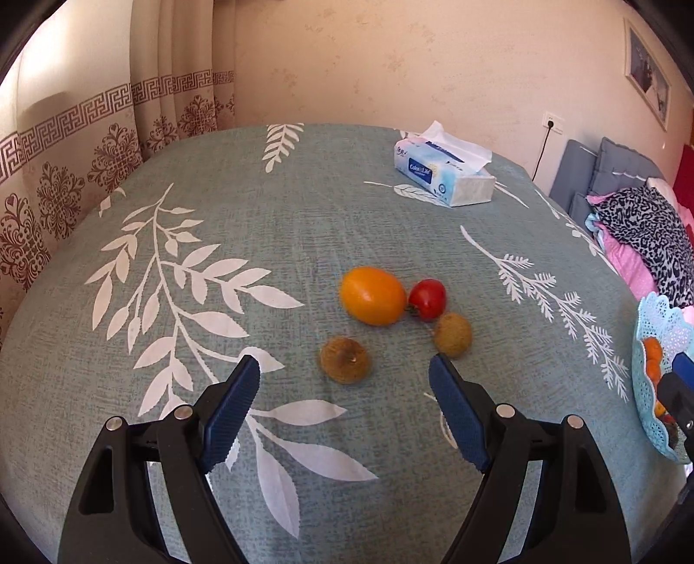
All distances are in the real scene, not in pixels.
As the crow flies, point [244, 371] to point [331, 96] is 1.092 meters.
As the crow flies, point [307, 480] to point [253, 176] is 0.333 meters.
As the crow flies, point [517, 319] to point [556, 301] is 0.074 meters.
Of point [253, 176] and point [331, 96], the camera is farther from point [331, 96].
